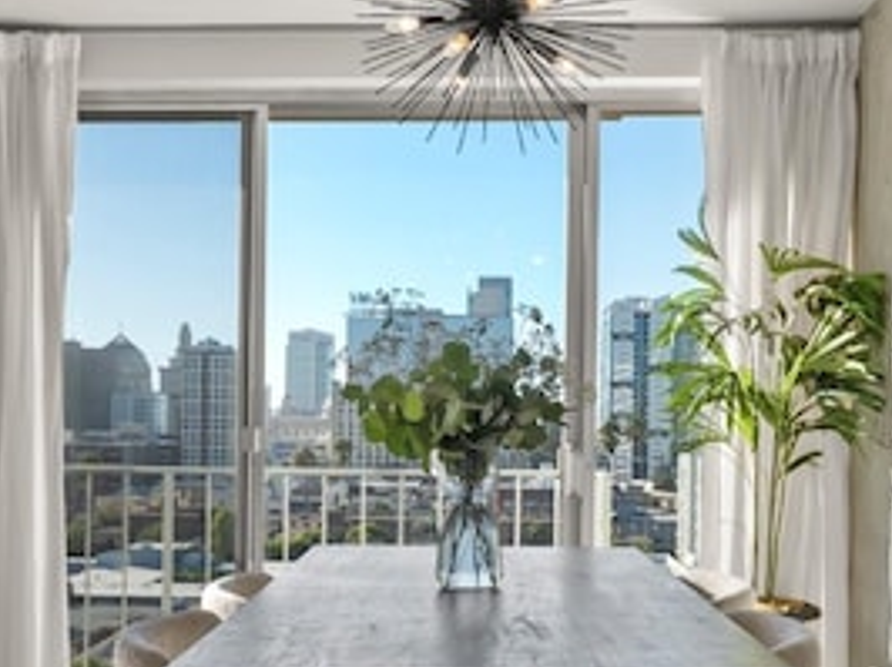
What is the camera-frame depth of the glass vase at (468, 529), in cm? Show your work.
Opposite edges: (468, 451), (468, 592)
Physical size parallel to the image plane ≈ 33.6 cm
Apparent size = 592 - 451 = 141 px
Focal length ≈ 1280 px
Distance from the camera = focal length · physical size / apparent size = 1280 · 33.6 / 141 = 305.0 cm
